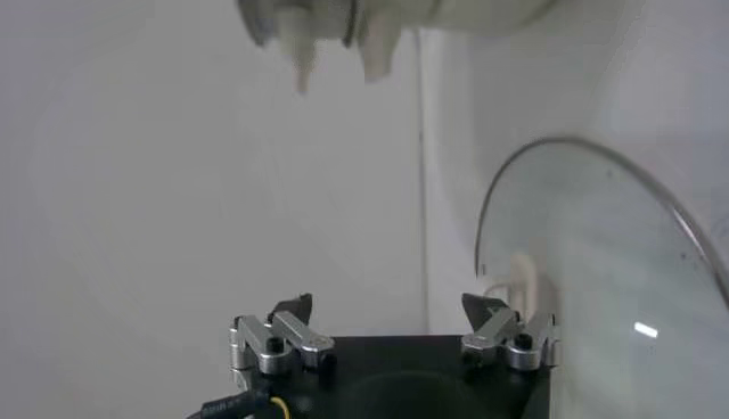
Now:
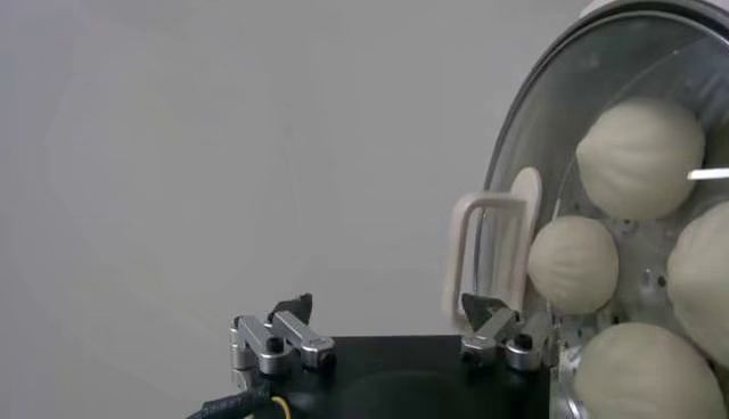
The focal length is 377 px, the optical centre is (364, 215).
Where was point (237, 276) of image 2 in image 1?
[75, 67]
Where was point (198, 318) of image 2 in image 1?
[47, 120]
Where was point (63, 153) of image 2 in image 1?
out of view
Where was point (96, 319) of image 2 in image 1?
out of view
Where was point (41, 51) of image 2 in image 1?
out of view
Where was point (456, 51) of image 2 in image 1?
out of view
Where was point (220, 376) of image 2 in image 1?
[87, 174]
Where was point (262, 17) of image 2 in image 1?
out of view
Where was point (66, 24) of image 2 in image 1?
out of view
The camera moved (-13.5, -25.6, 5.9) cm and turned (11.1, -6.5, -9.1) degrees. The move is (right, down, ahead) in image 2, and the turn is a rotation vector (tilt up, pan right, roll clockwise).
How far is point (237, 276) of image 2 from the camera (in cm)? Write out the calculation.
Match in image 1: (75, 67)
Lens distortion: small
Without the rotation = (75, 67) rotated by (-11.1, 6.5, 9.1) degrees = (170, 119)
Parallax in y = 119 - 276 = -157 px
Pixels from centre = 119 - 215 = -96 px
Depth = (focal length · move down - pixels from centre · move ahead) / parallax = (377 · (-25.6) - (-96) · 5.9) / (-157) = (-9651.2 - (-566.4)) / (-157) = -9084.8 / (-157) = 57.9 cm
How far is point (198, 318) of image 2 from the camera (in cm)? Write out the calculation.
Match in image 1: (47, 120)
Lens distortion: small
Without the rotation = (47, 120) rotated by (-11.1, 6.5, 9.1) degrees = (135, 159)
Parallax in y = 159 - 318 = -159 px
Pixels from centre = 159 - 215 = -56 px
Depth = (focal length · move down - pixels from centre · move ahead) / parallax = (377 · (-25.6) - (-56) · 5.9) / (-159) = (-9651.2 - (-330.4)) / (-159) = -9320.8 / (-159) = 58.6 cm
